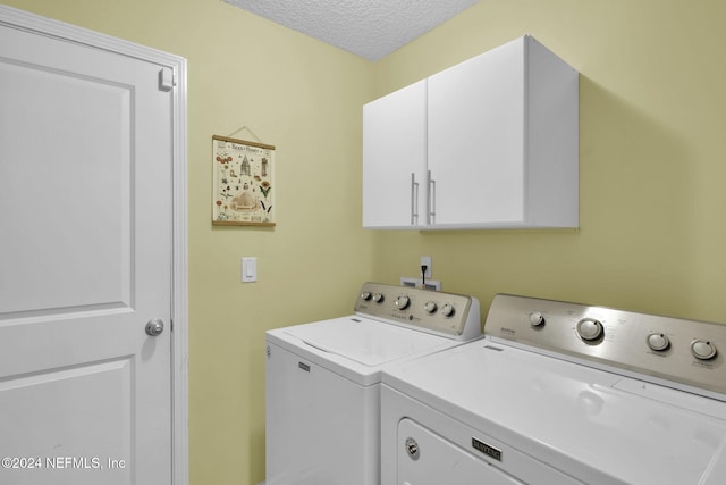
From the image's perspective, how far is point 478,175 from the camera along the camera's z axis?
1.39 metres

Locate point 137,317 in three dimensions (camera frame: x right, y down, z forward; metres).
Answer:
(-0.95, 0.31, 1.58)

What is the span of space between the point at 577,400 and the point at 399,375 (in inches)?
18.9

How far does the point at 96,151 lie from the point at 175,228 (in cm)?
41

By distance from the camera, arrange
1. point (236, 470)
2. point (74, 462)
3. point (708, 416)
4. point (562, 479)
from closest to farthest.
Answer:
point (562, 479)
point (708, 416)
point (74, 462)
point (236, 470)

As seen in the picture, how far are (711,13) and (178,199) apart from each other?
2.05 meters

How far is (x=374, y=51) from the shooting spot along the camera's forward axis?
227 cm

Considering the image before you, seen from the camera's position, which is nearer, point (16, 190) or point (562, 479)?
point (562, 479)

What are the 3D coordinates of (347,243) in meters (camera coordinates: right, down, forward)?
(-0.09, 0.01, 2.29)

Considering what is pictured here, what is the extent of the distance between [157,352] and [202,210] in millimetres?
653

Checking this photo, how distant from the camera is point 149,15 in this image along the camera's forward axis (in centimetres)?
160

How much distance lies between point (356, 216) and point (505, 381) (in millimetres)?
1432

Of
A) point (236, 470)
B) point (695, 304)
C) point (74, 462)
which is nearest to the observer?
point (695, 304)

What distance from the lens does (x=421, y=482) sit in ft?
3.36

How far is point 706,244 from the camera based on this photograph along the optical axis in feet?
3.93

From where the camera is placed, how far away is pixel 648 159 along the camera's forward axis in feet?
4.32

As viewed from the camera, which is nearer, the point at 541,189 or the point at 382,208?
the point at 541,189

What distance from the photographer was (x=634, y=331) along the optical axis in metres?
1.16

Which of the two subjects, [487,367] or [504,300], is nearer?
[487,367]

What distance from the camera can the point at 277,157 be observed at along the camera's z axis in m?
1.99

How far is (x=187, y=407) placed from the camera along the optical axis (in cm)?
170

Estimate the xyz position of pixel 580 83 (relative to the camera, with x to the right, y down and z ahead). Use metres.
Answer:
(0.86, -0.63, 1.49)

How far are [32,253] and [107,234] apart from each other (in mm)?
238
